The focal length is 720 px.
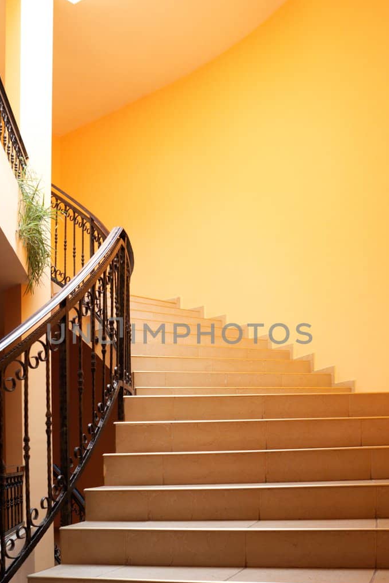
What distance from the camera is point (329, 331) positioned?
6.67m

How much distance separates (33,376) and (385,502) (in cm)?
443

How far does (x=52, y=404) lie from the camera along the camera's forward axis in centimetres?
761

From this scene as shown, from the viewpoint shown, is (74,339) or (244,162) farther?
(244,162)

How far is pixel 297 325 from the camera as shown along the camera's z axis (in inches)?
282

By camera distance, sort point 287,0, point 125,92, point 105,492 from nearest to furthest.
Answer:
point 105,492 < point 287,0 < point 125,92

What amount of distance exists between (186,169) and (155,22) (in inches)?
68.2

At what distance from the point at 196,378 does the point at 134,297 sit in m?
2.69

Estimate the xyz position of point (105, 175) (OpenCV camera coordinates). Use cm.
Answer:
(-127, -163, 1021)

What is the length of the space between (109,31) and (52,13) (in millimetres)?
939

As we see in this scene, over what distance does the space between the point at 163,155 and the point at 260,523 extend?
6.83 meters

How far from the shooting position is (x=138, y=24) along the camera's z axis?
340 inches

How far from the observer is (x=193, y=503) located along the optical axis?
11.4 ft

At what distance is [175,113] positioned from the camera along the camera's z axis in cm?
944

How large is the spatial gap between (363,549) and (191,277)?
19.6ft

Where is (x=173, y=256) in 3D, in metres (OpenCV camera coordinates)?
(-0.27, -0.43, 9.03)

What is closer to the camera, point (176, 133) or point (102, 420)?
point (102, 420)

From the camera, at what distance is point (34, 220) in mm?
6684

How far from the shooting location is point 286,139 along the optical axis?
778cm

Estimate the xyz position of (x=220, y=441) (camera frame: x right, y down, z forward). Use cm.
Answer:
(15, 85, 401)

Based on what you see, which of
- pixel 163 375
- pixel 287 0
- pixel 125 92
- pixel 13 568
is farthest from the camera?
pixel 125 92

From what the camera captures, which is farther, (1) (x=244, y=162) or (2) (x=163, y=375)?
(1) (x=244, y=162)

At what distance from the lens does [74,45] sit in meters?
9.04
